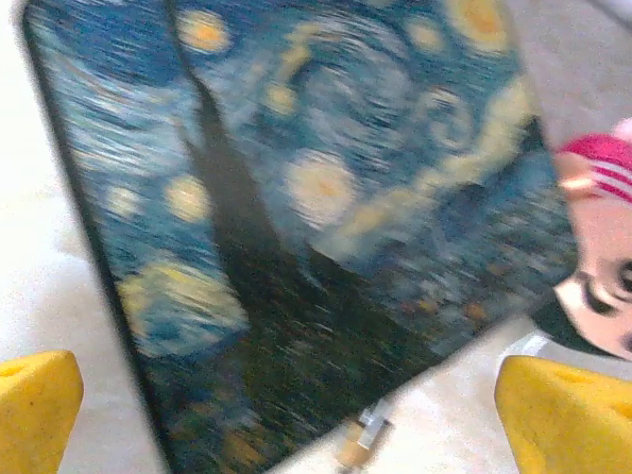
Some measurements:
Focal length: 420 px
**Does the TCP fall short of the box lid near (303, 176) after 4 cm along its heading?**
Yep

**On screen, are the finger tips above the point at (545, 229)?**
Nope

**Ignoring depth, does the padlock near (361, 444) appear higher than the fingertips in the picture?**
Nope

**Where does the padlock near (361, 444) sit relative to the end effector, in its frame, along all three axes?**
4.6 cm to the right, then 16.3 cm down, then 10.1 cm forward

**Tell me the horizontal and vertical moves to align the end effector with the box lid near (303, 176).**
0.6 cm to the right, then 1.6 cm up

